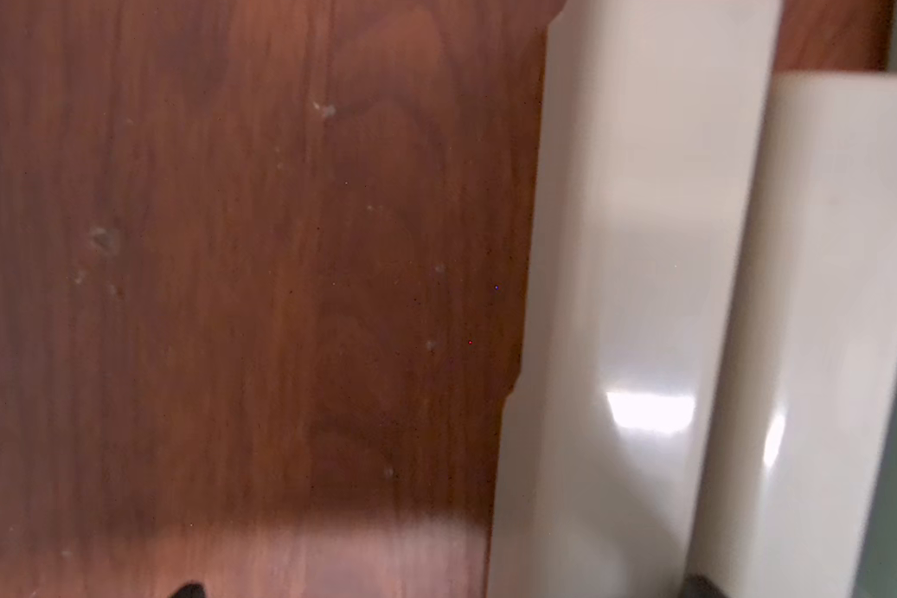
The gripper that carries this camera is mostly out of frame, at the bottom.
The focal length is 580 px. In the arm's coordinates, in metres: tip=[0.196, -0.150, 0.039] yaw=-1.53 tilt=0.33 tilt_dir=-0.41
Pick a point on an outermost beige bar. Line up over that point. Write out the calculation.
Outermost beige bar: at (637, 273)
Spot straight below the gripper: (435, 496)
Gap right in the picture ~ 0.024 m
Gap up in the picture ~ 0.050 m
Picture right, in the arm's axes = (cos(yaw), sin(yaw)) = (cos(-1.53), sin(-1.53)) = (0.041, -0.999)
Picture up, in the arm's axes = (-sin(yaw), cos(yaw)) = (0.999, 0.041)
Move = gap right * picture right + gap up * picture up = 0.024 * (0.041, -0.999) + 0.050 * (0.999, 0.041) = (0.051, -0.022) m
Goal = tip + move = (0.196, -0.150) + (0.051, -0.022) = (0.247, -0.172) m
Length of the move = sqrt(0.051**2 + (-0.022)**2) = 0.056 m
Lined up to begin with (within 0.02 m)? 0.056 >= 0.02, so no
